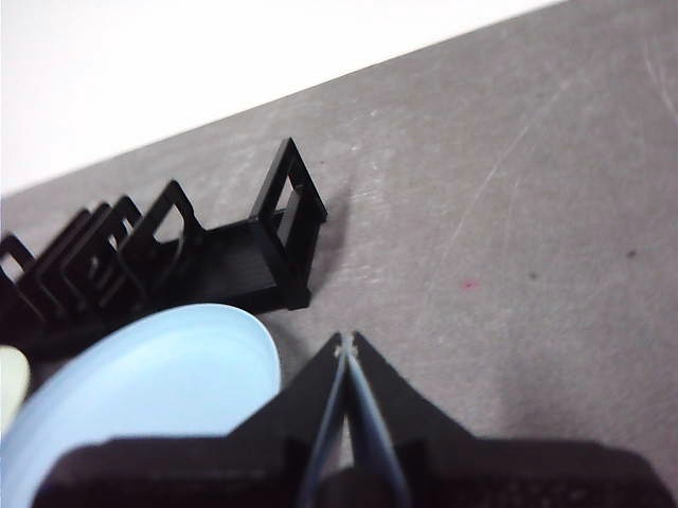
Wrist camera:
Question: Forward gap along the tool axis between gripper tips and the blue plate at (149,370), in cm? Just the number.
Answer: 17.9

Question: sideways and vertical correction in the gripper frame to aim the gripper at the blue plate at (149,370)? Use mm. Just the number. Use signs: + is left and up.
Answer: [143, -134]

